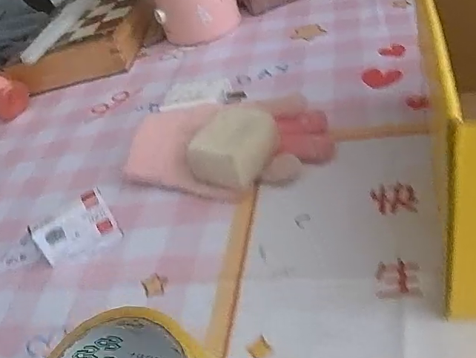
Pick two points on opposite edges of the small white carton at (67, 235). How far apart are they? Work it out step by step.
Physical span: about 5.6 cm
Edge pixels: (40, 253), (110, 209)
Span in the image = sqrt((110 - 40)^2 + (253 - 209)^2) = 83 px
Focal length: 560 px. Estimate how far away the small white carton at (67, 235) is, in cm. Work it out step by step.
Distance from the camera = focal length * physical span / span in the image = 560 * 5.6 / 83 = 37.8 cm
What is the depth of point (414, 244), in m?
0.295
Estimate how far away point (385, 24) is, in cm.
48.5
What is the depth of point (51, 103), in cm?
56.7
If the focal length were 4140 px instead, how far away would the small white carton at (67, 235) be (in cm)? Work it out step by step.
Distance from the camera = focal length * physical span / span in the image = 4140 * 5.6 / 83 = 279.3 cm
